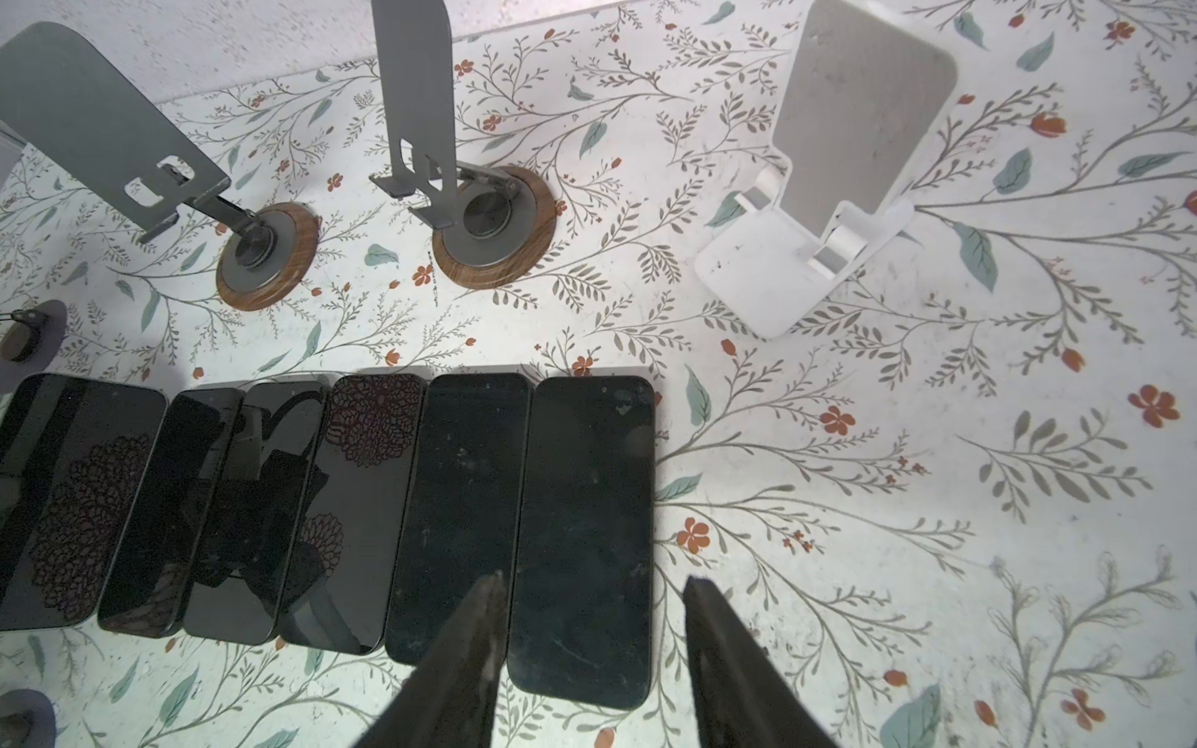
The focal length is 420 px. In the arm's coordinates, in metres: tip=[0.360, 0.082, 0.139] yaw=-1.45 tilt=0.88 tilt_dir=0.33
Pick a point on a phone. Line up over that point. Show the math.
Phone: pixel (580, 637)
Going straight down, the gripper lands at: (651, 570)
Error right in the picture ~ -0.036 m
Error up in the picture ~ -0.027 m
Picture right, in the arm's axes = (cos(yaw), sin(yaw)) = (cos(-1.45), sin(-1.45)) = (0.121, -0.993)
Picture up, in the arm's axes = (-sin(yaw), cos(yaw)) = (0.993, 0.121)
Move = error right * picture right + error up * picture up = -0.036 * (0.121, -0.993) + (-0.027) * (0.993, 0.121) = (-0.031, 0.032) m
Target = tip + move = (0.360, 0.082) + (-0.031, 0.032) = (0.329, 0.114) m
Length of the move = sqrt((-0.031)**2 + 0.032**2) = 0.045 m
Lined up already (within 0.02 m)? 0.045 >= 0.02, so no
